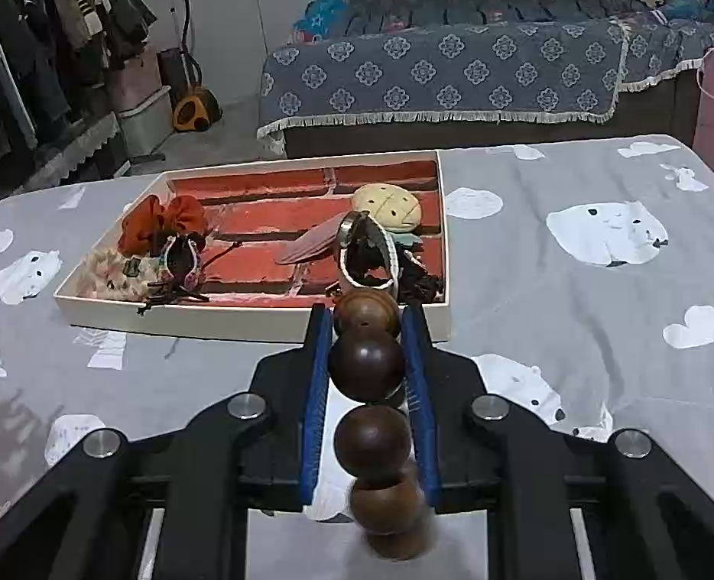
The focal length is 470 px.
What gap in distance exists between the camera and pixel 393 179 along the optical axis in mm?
503

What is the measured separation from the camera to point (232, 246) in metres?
0.447

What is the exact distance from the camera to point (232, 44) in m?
3.182

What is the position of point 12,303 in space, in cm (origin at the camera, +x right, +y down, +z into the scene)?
(-36.6, 3.3, 40.9)

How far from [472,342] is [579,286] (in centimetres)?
9.7

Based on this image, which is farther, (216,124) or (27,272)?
(216,124)

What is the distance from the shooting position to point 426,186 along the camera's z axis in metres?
0.485

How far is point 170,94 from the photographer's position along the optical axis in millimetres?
3027

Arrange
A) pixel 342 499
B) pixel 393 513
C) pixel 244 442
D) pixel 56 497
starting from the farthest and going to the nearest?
pixel 342 499, pixel 393 513, pixel 244 442, pixel 56 497

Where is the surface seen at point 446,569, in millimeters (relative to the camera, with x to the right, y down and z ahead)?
(42, 139, 198)

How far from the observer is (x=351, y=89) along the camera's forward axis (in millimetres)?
1458

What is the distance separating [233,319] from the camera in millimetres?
331

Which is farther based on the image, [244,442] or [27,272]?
[27,272]

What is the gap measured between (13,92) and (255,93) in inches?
89.67

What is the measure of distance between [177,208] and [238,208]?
7.3 cm

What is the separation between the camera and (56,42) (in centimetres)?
164.4

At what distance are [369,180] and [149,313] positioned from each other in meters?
0.279

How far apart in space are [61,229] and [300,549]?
0.505 m

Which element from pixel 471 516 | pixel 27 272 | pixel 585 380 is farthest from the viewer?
pixel 27 272

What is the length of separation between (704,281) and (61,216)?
0.728 m

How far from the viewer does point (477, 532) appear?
21.1 cm

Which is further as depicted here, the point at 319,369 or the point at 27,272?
the point at 27,272

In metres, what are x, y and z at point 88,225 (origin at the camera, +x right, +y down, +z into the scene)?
(-0.340, -0.069, 0.524)
